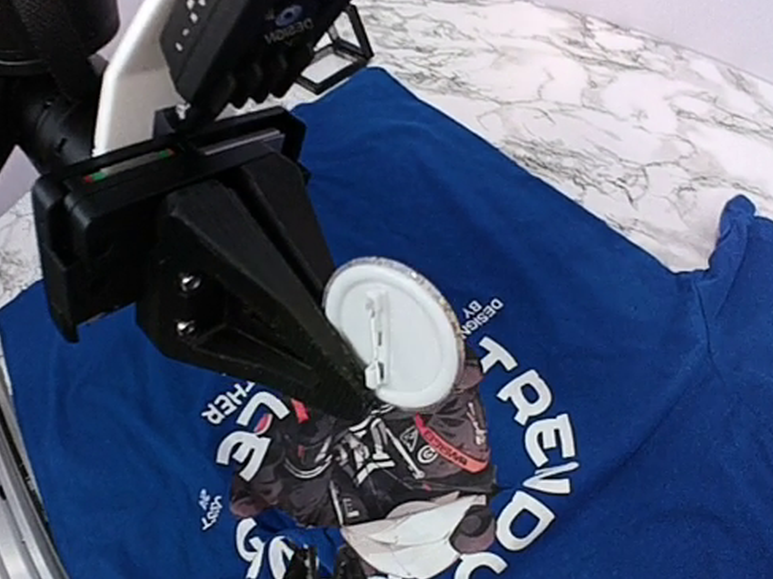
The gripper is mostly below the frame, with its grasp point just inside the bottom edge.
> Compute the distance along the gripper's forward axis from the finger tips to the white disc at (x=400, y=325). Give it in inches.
Approx. 2.1 in.
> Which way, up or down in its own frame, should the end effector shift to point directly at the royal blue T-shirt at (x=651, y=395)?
You'd move down.
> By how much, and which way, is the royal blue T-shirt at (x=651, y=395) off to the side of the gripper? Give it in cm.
Just about 18.8 cm to the right.
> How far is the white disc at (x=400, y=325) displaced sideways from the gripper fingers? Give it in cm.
Something like 2.0 cm to the right.
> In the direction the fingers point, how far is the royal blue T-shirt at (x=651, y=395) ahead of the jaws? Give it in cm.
About 14.9 cm, forward only.
